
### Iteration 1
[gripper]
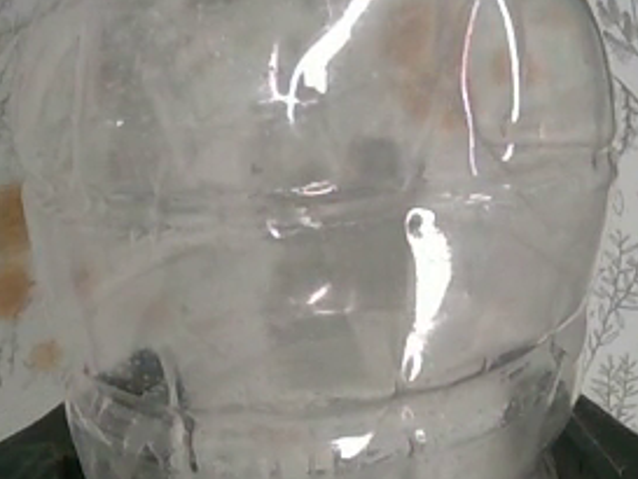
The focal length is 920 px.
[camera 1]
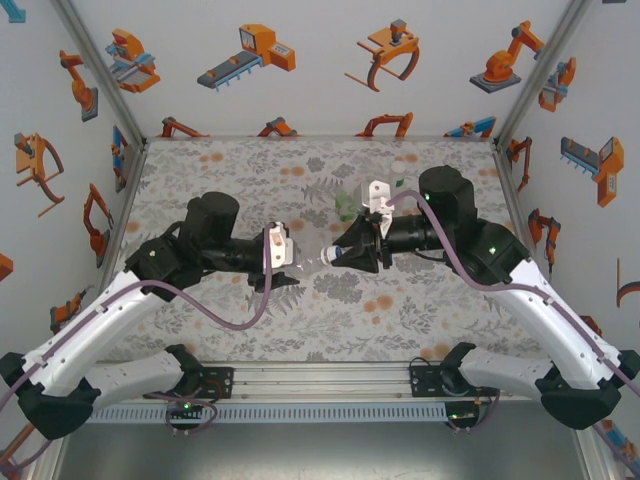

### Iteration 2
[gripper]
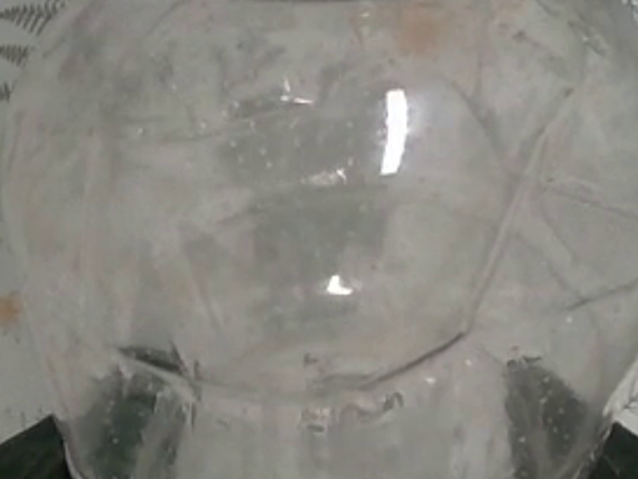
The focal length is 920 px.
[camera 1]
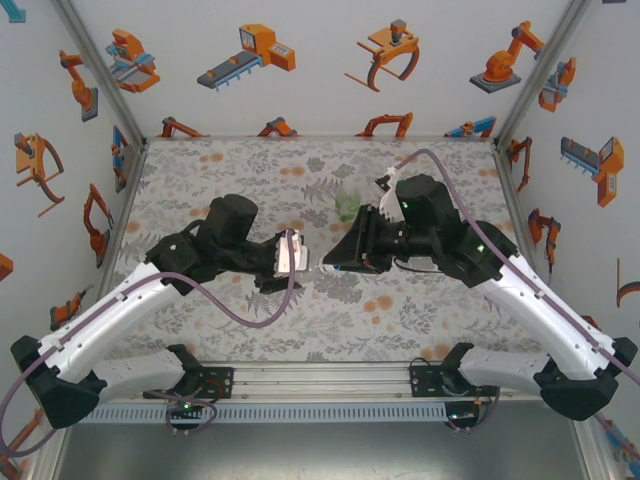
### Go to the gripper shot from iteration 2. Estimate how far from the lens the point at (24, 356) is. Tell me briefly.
Looks like 428 mm.

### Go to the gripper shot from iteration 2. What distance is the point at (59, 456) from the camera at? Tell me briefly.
I'd say 103 mm.

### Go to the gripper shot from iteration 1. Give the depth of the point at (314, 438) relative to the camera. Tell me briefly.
It's about 91 mm away.

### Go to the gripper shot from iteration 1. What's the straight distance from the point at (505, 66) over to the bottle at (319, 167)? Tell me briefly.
Straight line: 21 mm.

